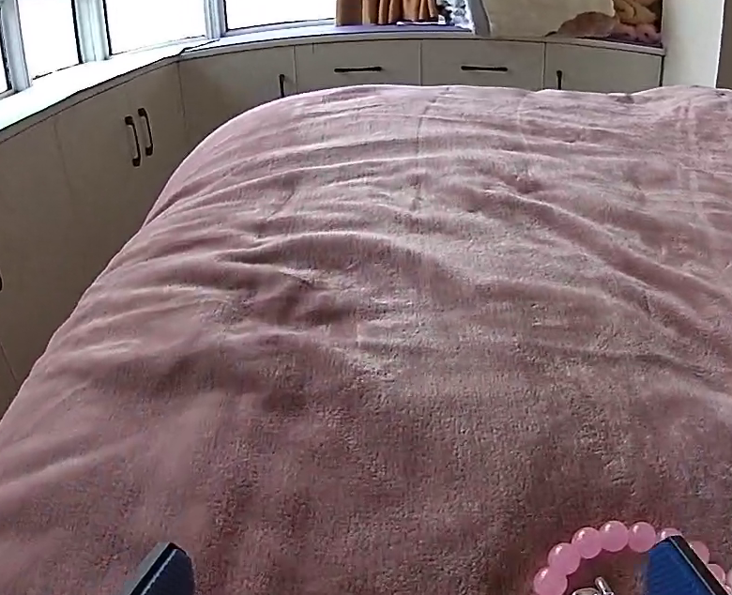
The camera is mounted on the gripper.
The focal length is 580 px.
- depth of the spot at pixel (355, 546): 19 cm.
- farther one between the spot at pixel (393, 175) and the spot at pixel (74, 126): The spot at pixel (74, 126).
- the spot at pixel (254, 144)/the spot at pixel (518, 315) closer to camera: The spot at pixel (518, 315).
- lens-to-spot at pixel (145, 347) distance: 30 cm.
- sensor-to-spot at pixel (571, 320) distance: 31 cm.
